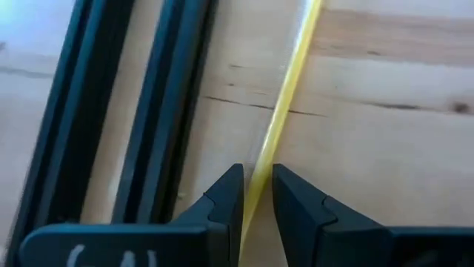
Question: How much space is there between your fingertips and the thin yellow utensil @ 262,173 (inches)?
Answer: around 0.1 in

